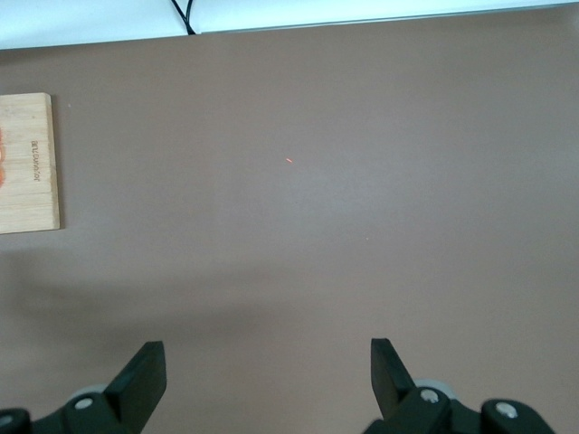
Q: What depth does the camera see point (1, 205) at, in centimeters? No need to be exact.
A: Depth: 59 cm.
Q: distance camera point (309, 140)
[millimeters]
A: Looks like 621 mm.
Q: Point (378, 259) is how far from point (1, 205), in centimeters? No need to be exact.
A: Around 66 cm.
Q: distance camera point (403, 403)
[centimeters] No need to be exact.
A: About 10 cm.
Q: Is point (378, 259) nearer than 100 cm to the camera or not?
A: yes
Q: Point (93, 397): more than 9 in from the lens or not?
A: no
